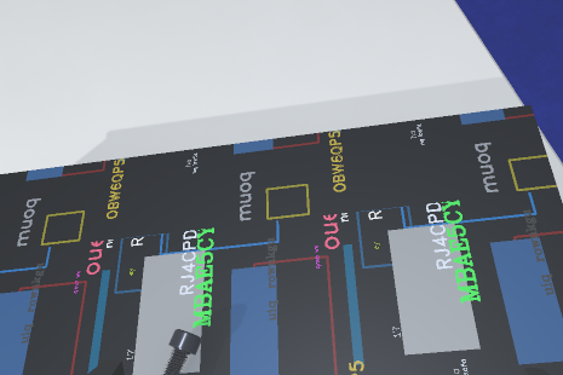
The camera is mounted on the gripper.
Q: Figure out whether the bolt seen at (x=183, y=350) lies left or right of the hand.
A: Left
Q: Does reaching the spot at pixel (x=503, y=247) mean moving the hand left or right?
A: Right
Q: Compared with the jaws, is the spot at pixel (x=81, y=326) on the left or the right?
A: Left
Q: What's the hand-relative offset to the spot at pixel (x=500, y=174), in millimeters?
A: Right 63 mm / up 9 mm / forward 94 mm
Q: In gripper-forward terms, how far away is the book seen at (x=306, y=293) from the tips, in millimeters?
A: Around 68 mm
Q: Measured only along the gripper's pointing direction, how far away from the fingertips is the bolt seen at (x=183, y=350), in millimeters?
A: Around 51 mm
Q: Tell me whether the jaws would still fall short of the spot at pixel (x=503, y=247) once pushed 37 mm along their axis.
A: Yes
